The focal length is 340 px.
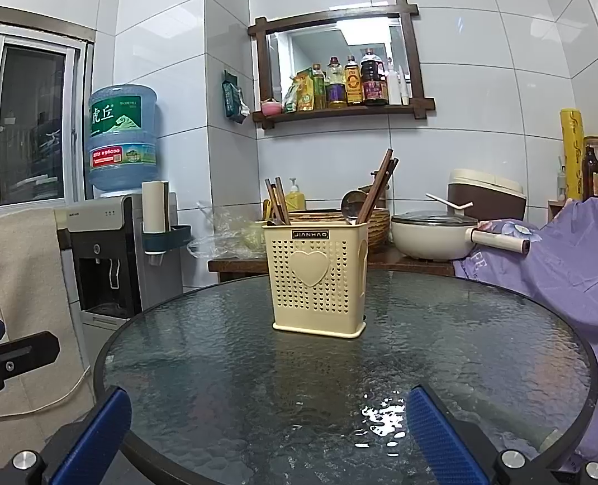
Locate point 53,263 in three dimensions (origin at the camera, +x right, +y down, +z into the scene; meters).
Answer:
(-0.887, 0.050, 1.023)

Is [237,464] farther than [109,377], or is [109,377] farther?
[109,377]

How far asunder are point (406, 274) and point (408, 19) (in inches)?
45.28

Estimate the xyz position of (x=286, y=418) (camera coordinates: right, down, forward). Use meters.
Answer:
(-0.009, 0.160, 0.286)

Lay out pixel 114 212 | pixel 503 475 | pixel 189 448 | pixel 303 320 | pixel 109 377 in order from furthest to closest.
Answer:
pixel 114 212
pixel 303 320
pixel 109 377
pixel 189 448
pixel 503 475

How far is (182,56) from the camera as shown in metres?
1.151

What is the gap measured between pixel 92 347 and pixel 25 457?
1.329 meters

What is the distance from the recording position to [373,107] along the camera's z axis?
1.272m

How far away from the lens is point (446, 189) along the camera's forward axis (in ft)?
4.321

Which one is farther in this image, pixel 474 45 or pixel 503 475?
pixel 474 45

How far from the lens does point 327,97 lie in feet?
4.418

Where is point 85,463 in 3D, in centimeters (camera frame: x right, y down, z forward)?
(-5.6, 5.7, 6.3)

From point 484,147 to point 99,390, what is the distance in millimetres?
1474

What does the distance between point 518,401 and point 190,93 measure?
4.285ft

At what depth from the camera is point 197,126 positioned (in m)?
1.174

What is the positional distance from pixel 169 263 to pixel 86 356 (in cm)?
53.3

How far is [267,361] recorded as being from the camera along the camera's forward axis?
403mm

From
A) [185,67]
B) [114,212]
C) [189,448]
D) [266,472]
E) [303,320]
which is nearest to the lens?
[266,472]

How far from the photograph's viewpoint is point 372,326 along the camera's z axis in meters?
0.505

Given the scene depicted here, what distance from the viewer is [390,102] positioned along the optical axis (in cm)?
126.2

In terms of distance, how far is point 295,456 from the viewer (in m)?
0.233

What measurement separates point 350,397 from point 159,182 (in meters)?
0.917

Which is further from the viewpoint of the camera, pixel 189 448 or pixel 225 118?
pixel 225 118
